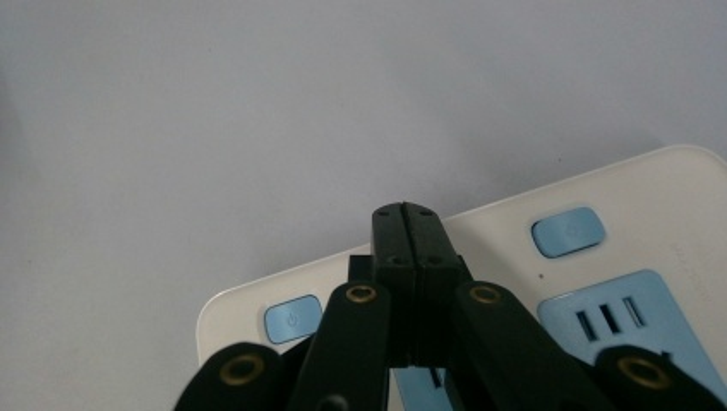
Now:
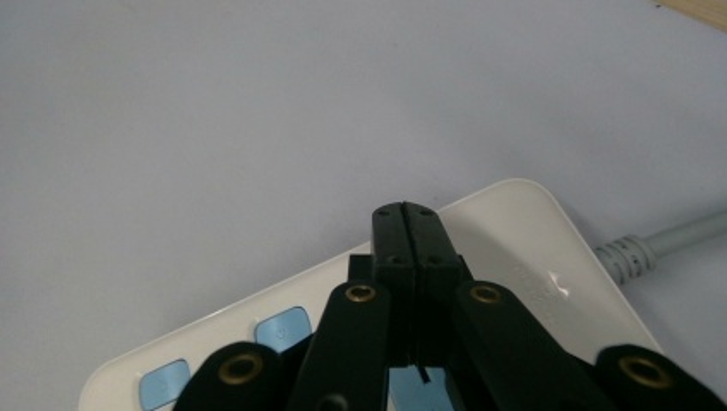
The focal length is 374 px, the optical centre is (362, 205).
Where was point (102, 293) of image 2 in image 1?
[183, 223]
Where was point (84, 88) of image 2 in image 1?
[150, 0]
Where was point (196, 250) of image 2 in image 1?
[291, 188]
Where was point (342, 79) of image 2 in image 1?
[455, 22]
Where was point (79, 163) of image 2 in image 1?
[149, 83]
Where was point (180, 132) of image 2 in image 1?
[268, 61]
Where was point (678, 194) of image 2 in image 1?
out of view
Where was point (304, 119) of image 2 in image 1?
[412, 60]
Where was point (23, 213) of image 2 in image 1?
[86, 130]
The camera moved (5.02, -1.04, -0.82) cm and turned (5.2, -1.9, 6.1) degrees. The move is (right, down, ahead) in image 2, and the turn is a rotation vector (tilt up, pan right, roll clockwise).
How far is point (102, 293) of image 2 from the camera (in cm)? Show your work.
In image 1: (183, 223)
Lens distortion: small
Without the rotation = (183, 223) rotated by (-5.2, 1.9, -6.1) degrees = (201, 275)
Parallax in x = 201 - 102 = 99 px
Pixels from centre = 201 - 362 = -161 px
Depth = (focal length · move right - pixels from centre · move ahead) / parallax = (374 · 5.02 - (-161) · (-0.82)) / 99 = (1877.48 - 132.02) / 99 = 1745.46 / 99 = 17.6 cm
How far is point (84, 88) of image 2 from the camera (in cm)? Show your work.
In image 1: (150, 0)
Lens distortion: small
Without the rotation = (150, 0) rotated by (-5.2, 1.9, -6.1) degrees = (157, 67)
Parallax in x = 157 - 84 = 73 px
Pixels from centre = 157 - 362 = -205 px
Depth = (focal length · move right - pixels from centre · move ahead) / parallax = (374 · 5.02 - (-205) · (-0.82)) / 73 = (1877.48 - 168.1) / 73 = 1709.38 / 73 = 23.4 cm
